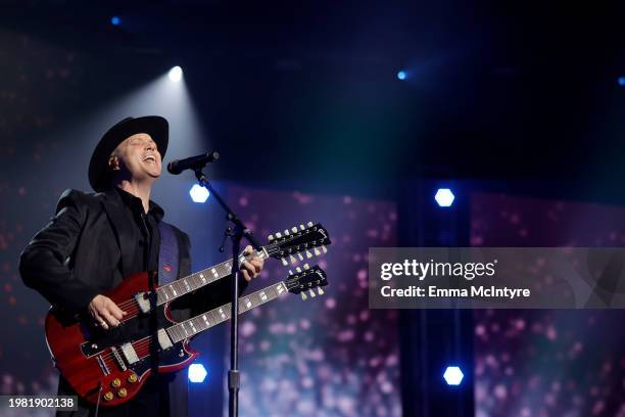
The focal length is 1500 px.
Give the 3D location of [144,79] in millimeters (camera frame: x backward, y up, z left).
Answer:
(-10242, 885, 1151)

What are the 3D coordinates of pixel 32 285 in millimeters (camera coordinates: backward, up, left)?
(-6098, -314, 1143)

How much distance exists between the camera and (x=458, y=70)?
10719mm

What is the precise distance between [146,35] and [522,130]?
107 inches

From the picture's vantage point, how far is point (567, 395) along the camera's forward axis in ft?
32.6

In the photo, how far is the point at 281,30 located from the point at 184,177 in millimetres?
1226

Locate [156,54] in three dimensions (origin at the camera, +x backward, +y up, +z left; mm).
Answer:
(-10297, 1058, 1072)

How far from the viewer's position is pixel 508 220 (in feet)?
33.8

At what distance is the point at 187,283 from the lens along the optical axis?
21.3ft

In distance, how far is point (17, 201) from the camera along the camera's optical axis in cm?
958

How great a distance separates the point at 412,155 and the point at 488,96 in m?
0.74

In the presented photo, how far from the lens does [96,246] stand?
6.42 m

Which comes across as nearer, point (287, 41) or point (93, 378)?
point (93, 378)

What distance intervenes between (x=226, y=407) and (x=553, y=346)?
2249mm

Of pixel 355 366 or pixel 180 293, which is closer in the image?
pixel 180 293

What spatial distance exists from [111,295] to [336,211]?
4201mm

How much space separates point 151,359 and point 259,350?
371cm

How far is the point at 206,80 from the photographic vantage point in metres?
10.4

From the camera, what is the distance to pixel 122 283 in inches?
246

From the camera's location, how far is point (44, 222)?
9.62 m

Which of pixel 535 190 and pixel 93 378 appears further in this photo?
pixel 535 190
